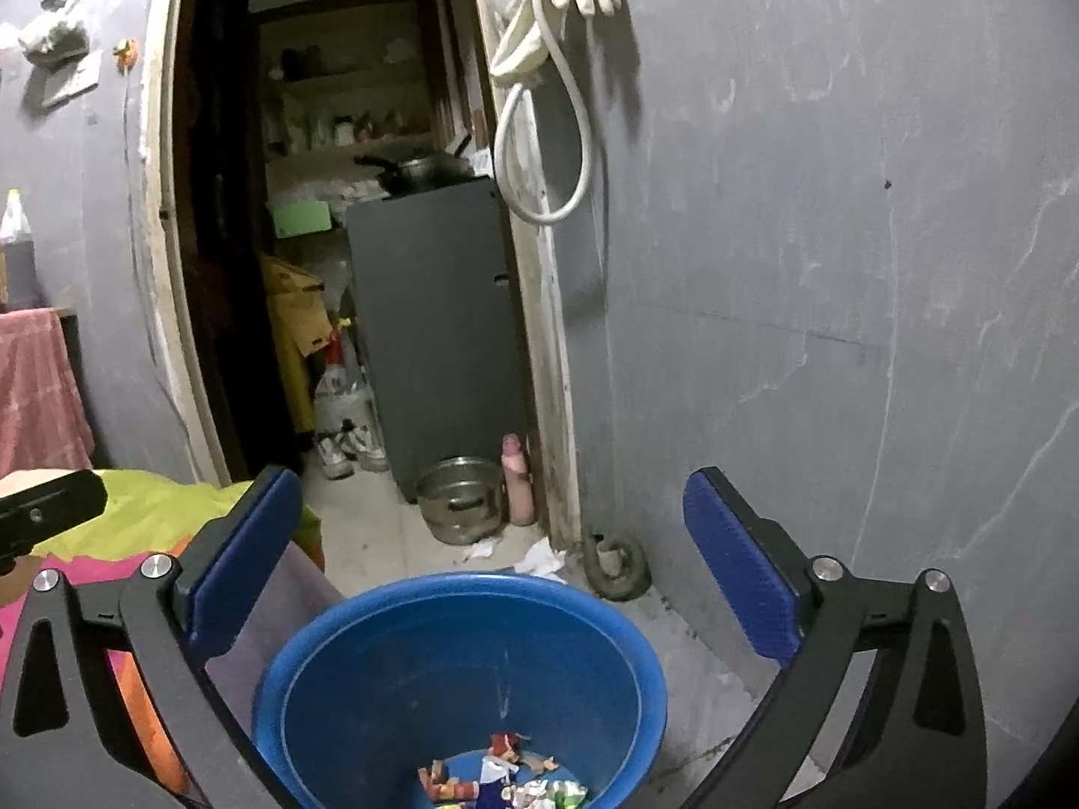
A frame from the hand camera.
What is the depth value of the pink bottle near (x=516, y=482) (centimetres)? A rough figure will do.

107 cm

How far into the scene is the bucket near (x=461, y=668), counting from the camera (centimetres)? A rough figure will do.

36 cm

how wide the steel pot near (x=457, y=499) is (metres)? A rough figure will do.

0.21 m

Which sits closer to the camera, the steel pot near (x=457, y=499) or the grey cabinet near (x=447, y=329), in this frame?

The steel pot

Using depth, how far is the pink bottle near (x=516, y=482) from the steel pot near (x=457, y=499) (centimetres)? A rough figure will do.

15 cm

